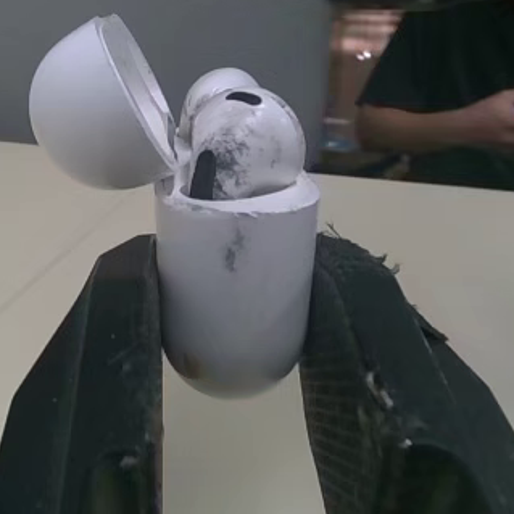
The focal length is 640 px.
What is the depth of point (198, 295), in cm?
7.7
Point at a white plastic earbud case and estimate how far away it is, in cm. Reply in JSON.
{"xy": [232, 258], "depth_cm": 7.4}
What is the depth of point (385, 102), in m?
0.907
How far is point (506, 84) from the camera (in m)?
0.885
